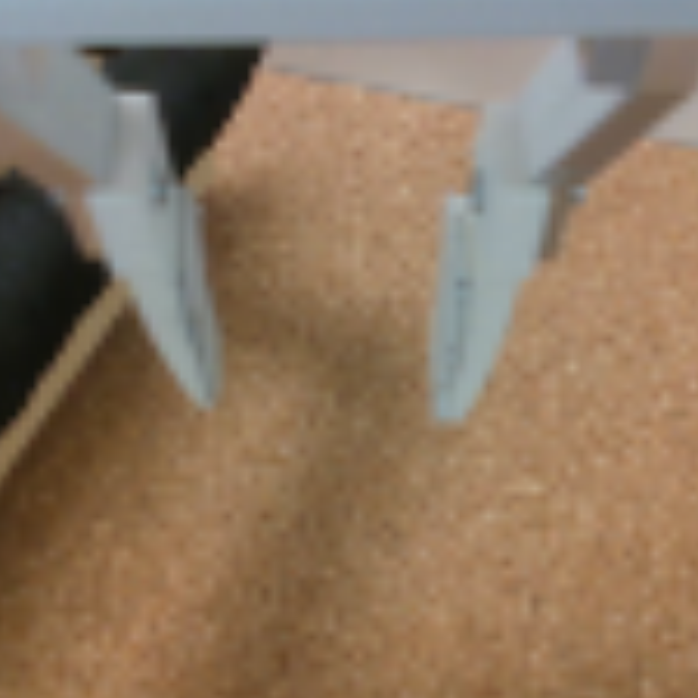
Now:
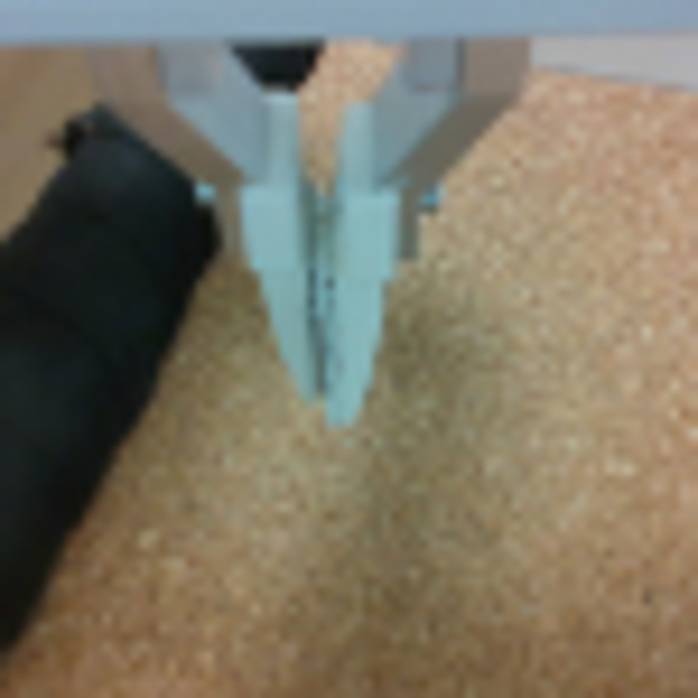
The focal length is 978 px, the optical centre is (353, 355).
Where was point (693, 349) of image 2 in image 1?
[613, 381]
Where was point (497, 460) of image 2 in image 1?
[419, 475]
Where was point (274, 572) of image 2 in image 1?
[208, 564]
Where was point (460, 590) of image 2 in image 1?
[368, 588]
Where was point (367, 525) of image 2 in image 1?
[294, 527]
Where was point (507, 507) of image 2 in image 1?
[421, 516]
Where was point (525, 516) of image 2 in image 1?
[437, 526]
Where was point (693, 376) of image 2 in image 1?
[609, 406]
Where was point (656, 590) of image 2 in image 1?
[543, 597]
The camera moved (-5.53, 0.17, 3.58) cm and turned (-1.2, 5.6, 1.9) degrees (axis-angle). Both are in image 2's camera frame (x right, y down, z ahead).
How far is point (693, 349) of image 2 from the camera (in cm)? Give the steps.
In image 1: (613, 381)
Lens distortion: small
Corrected for the turn = (613, 381) rotated by (1.2, -5.6, -1.9) degrees = (513, 353)
Parallax in x = 513 - 693 = -180 px
Pixels from centre = 513 - 353 = 160 px
Depth = (focal length * move right - pixels from centre * move ahead) / parallax = (978 * (-5.53) - 160 * 3.58) / (-180) = (-5408.34 - 572.8) / (-180) = -5981.14 / (-180) = 33.2 cm
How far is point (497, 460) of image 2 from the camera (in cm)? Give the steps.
In image 1: (419, 475)
Lens distortion: small
Corrected for the turn = (419, 475) rotated by (1.2, -5.6, -1.9) degrees = (327, 453)
Parallax in x = 327 - 497 = -170 px
Pixels from centre = 327 - 353 = -26 px
Depth = (focal length * move right - pixels from centre * move ahead) / parallax = (978 * (-5.53) - (-26) * 3.58) / (-170) = (-5408.34 - (-93.08)) / (-170) = -5315.26 / (-170) = 31.3 cm
